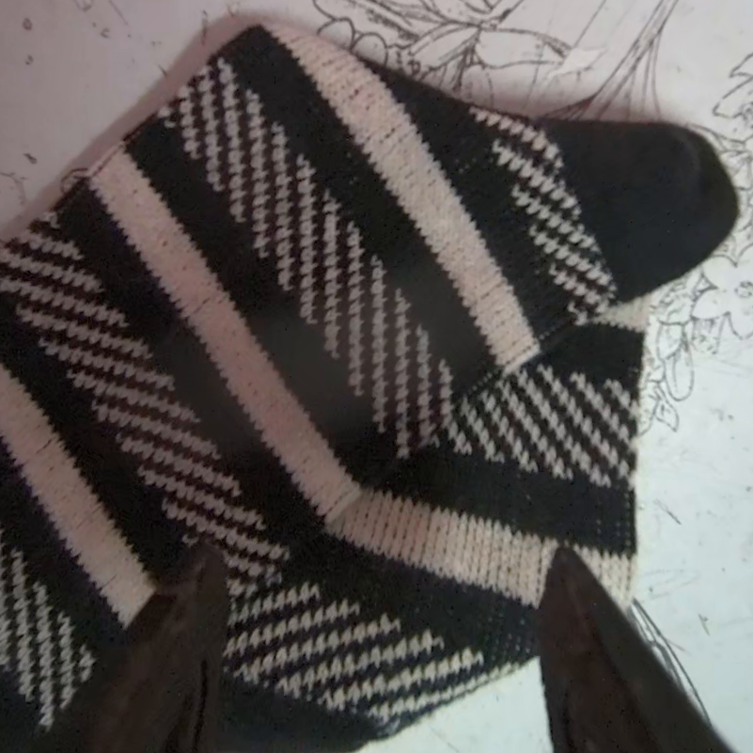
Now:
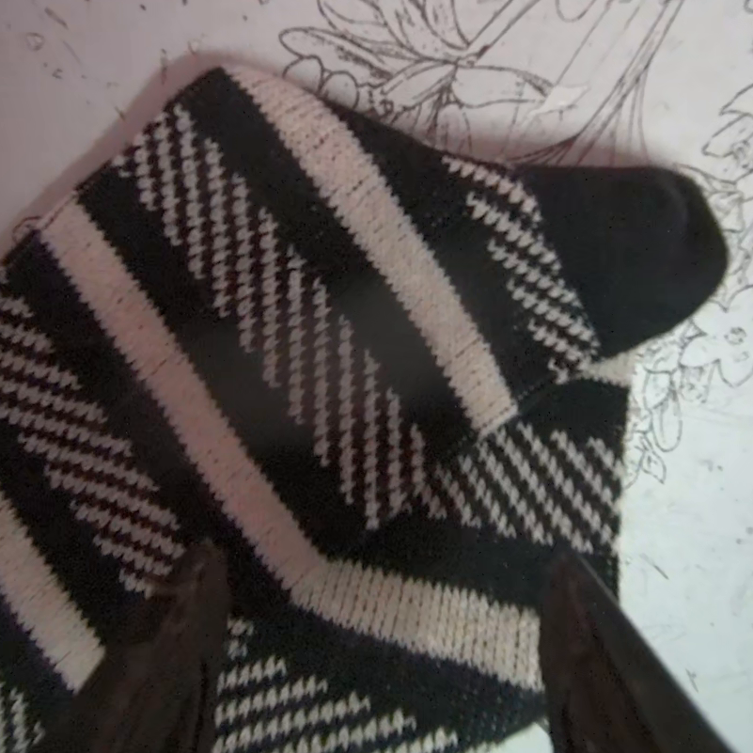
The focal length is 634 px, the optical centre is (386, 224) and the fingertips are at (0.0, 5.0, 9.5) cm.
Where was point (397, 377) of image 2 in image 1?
[426, 315]
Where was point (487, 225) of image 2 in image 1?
[512, 171]
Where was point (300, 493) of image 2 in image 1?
[335, 422]
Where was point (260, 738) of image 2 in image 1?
[296, 658]
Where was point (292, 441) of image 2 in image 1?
[328, 374]
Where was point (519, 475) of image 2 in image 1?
[540, 414]
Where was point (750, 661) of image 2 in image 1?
out of view
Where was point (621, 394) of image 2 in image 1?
[637, 340]
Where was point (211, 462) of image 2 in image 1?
[250, 394]
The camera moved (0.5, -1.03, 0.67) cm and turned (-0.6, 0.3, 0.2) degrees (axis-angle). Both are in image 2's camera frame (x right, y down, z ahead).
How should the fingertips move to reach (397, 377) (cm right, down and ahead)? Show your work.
Same point in image 1: (426, 315)
Lens distortion: small
Without the rotation = (426, 315) rotated by (0.6, -0.3, -0.2) degrees = (423, 308)
Shift in y = 308 - 377 = -69 px
Pixels from centre = 308 - 224 = 84 px
Depth = (focal length * move down - pixels from centre * move ahead) / shift = (634 * (-1.03) - 84 * 0.67) / (-69) = (-653.02 - 56.28) / (-69) = -709.3 / (-69) = 10.3 cm
Right of the camera ~ 0.2 cm
Down from the camera ~ 2.3 cm
From the fingertips = (right, down, depth) - fingertips = (0.2, 2.3, 10.3) - (0.0, 5.0, 9.5) = (0.2, -2.7, 0.8) cm
Between the fingers? no
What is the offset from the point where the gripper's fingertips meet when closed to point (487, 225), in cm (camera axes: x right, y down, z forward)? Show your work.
Same point in image 1: (512, 171)
Lens distortion: small
Without the rotation = (512, 171) rotated by (0.6, -0.3, -0.2) degrees = (508, 164)
Shift in y = 164 - 225 = -61 px
Pixels from centre = 164 - 224 = -60 px
Depth = (focal length * move down - pixels from centre * move ahead) / shift = (634 * (-1.03) - (-60) * 0.67) / (-61) = (-653.02 - (-40.2)) / (-61) = -612.82 / (-61) = 10.0 cm
Right of the camera = (x - centre x) * depth / focal length = (487 - 386) * 10.0 / 634 = 1.6 cm
Down from the camera = (y - centre y) * depth / focal length = (225 - 224) * 10.0 / 634 = 0.0 cm
From the fingertips = (right, down, depth) - fingertips = (1.6, 0.0, 10.0) - (0.0, 5.0, 9.5) = (1.6, -5.0, 0.5) cm
Between the fingers? no
